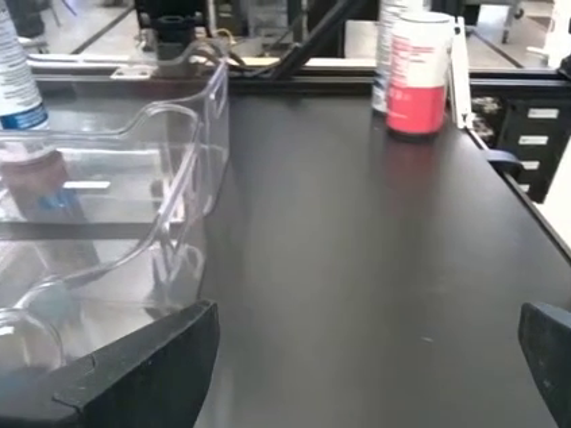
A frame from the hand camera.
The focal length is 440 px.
[request] Tell me how to nudge the arm so it's aiming right at the can at <423, 31>. In mm, please. No need to be exact.
[reply] Right 78mm / up 111mm.
[request] In the direction the gripper is pointing, how far off is the can at <423, 31> in mm? No need to be exact.
[reply] 400mm.
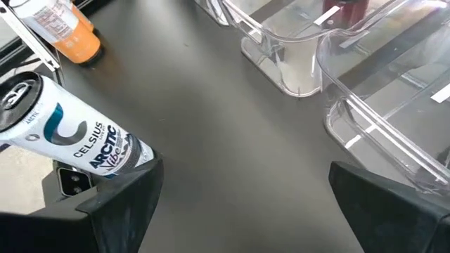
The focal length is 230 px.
[request] In the direction the gripper is pointing, how far off is the can at <50, 124> in mm? No need to be exact.
[reply] 65mm.
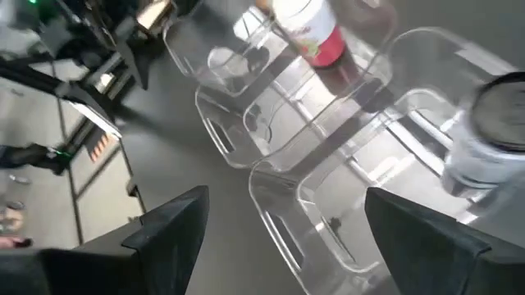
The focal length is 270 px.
[request] In the direction the gripper is pointing, how far off is the can at <305, 16> in mm? No need to be exact.
[reply] 253mm.
